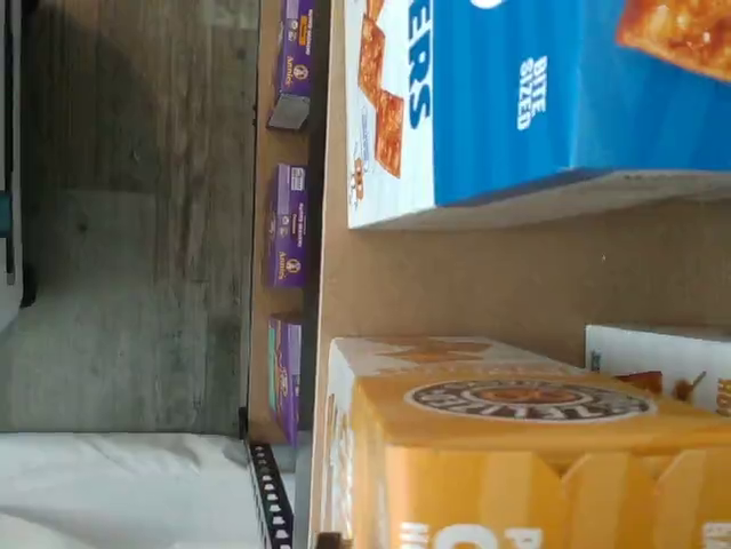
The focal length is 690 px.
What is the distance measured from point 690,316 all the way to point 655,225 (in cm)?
5.2

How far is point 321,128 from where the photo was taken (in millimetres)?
346

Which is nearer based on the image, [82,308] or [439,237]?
[439,237]

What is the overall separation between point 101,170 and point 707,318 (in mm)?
842

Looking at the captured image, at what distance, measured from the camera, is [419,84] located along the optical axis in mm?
207

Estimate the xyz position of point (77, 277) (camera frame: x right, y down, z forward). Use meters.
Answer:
(-0.416, -0.013, 0.966)

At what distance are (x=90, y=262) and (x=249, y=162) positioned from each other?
264mm

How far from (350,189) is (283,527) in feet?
1.382

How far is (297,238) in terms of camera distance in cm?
76.5

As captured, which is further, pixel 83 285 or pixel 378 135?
pixel 83 285

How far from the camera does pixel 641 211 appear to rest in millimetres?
362

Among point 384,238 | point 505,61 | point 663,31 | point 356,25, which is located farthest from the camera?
point 384,238

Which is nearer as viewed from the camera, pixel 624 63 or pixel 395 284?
pixel 624 63

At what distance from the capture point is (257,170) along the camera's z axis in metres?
0.953

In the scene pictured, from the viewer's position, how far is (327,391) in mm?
318

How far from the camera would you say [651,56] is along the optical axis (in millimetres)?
119

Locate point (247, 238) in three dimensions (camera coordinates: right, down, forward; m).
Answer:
(-0.190, -0.072, 1.019)

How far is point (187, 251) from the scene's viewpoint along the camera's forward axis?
100.0 centimetres

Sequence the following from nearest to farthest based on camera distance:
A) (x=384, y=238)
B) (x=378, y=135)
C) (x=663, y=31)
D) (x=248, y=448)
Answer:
(x=663, y=31), (x=378, y=135), (x=384, y=238), (x=248, y=448)

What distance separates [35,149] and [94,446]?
1.352 feet

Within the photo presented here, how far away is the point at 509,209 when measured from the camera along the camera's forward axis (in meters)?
0.219

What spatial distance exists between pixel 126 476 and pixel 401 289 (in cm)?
73.4

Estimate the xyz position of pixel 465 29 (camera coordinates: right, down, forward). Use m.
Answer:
(0.022, -0.064, 0.173)
